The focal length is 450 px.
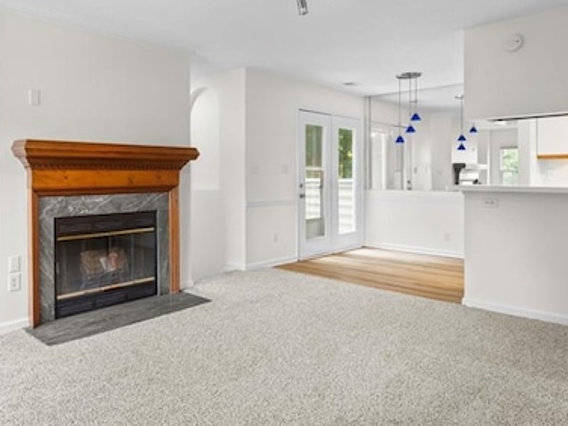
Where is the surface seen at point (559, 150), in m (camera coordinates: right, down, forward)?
(2.58, -0.62, 4.77)

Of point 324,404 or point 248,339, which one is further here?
point 248,339

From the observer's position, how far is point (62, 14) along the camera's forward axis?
3204 mm

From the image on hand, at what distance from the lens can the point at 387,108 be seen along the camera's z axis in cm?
796

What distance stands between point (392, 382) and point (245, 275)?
107 inches

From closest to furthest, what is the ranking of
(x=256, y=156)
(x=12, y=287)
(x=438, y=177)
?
(x=12, y=287) → (x=256, y=156) → (x=438, y=177)

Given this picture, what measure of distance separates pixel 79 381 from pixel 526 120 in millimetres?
4097

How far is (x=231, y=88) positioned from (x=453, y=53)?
7.98ft

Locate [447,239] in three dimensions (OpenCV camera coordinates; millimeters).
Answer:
(2278, 346, 7015)

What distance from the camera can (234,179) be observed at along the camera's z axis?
5438 millimetres

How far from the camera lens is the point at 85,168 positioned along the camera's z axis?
140 inches

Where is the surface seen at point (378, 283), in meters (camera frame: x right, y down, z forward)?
(0.97, 0.73, 5.17)

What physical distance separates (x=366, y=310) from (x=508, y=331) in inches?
39.8

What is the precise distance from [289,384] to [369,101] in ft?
19.2

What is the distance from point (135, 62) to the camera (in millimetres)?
4018

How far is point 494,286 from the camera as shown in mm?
4221

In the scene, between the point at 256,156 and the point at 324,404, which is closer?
the point at 324,404

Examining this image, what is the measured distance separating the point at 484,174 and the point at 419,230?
2.16 metres

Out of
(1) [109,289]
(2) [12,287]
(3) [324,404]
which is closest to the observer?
(3) [324,404]

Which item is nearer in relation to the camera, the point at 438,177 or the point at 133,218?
the point at 133,218

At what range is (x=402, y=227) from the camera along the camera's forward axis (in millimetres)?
7406

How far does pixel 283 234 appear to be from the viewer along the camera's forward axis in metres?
6.04

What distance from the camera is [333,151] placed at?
6.84m
